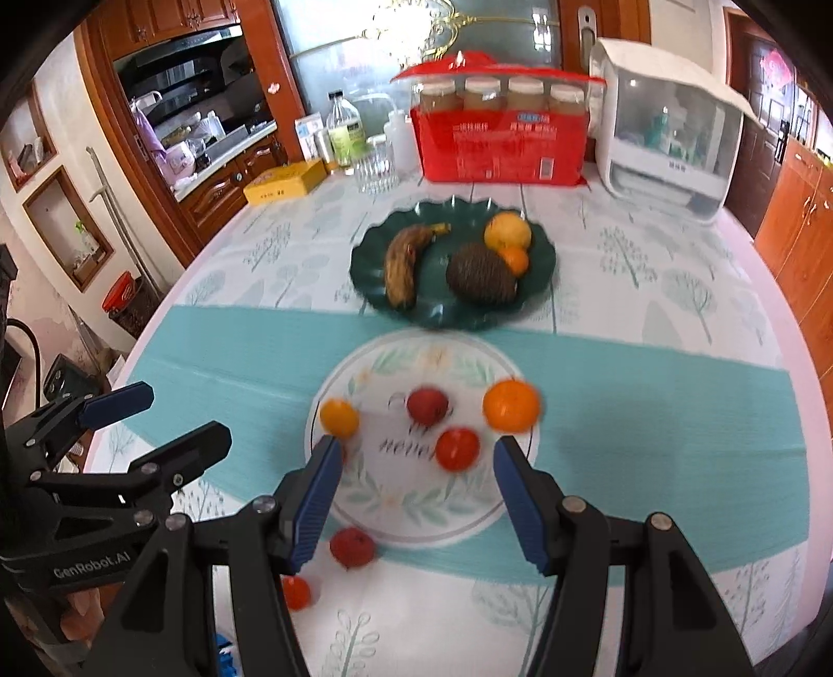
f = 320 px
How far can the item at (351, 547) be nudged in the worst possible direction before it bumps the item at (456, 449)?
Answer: About 7.6cm.
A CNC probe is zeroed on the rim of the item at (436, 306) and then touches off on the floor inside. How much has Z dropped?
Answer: About 1.8cm.
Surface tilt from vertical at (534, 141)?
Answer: About 6°.
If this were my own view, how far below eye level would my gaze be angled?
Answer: About 51°.
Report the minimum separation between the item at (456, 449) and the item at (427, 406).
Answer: About 1.5cm.
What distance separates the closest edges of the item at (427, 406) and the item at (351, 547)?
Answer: About 9.5cm.
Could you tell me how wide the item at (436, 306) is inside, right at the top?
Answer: About 22.6cm.
